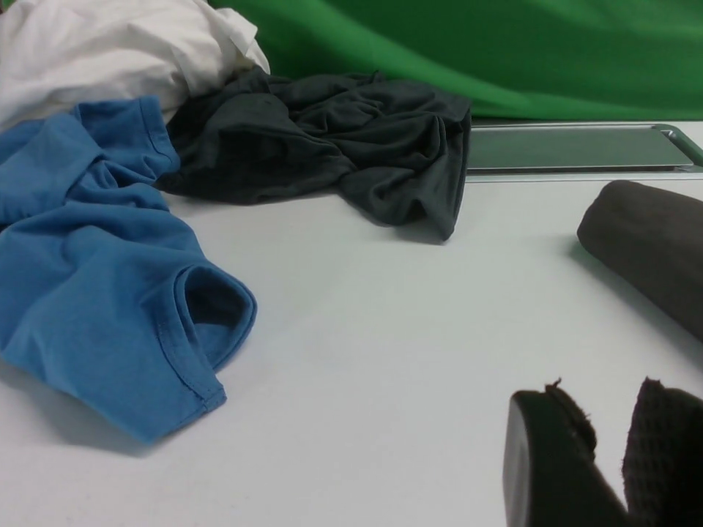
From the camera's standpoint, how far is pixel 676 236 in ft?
1.277

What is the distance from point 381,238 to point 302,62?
0.768ft

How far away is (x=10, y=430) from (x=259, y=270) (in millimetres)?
174

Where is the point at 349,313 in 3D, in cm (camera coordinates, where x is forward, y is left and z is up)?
(40.0, 0.1, -3.1)

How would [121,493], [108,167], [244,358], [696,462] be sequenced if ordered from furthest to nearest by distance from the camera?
[108,167], [244,358], [121,493], [696,462]

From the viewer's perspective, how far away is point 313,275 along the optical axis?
1.428ft

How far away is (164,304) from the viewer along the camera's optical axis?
1.184 feet

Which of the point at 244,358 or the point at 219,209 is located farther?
the point at 219,209

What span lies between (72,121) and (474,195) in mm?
307

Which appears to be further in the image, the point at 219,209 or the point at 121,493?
the point at 219,209

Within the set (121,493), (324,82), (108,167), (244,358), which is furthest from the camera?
(324,82)

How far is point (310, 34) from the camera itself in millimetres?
606

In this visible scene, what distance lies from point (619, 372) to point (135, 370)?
25.1 cm

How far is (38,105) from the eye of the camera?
19.53 inches

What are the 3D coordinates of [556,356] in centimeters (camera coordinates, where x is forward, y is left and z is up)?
(36.6, -11.4, -5.1)

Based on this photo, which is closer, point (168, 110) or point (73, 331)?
point (73, 331)

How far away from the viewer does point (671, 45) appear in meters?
0.617

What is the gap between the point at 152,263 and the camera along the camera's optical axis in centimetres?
37.9

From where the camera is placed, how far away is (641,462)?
0.112m

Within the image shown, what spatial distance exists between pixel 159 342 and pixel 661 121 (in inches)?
21.05

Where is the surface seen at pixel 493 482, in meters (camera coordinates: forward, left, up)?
(0.297, -0.064, -0.099)

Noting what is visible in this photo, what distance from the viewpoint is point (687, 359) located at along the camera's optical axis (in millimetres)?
362

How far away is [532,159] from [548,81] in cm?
10.4
